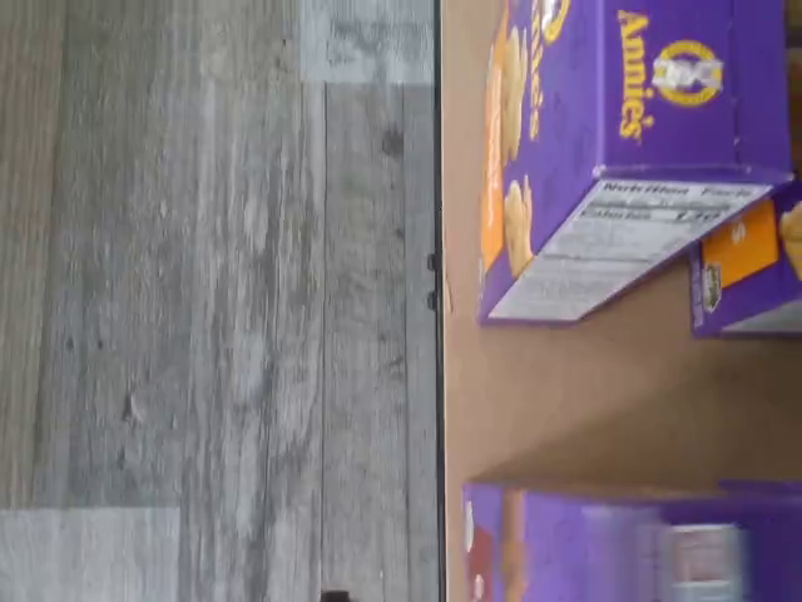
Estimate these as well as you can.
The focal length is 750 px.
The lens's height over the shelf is 36 cm.
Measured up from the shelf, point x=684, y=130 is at 20 cm.
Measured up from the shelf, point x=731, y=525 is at 20 cm.
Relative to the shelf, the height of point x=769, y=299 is 7 cm.
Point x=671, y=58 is 20 cm above the shelf.
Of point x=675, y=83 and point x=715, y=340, point x=675, y=83 is higher.
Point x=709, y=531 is 20 cm above the shelf.
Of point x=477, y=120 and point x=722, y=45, point x=477, y=120 is lower.
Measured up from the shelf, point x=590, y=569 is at 20 cm.
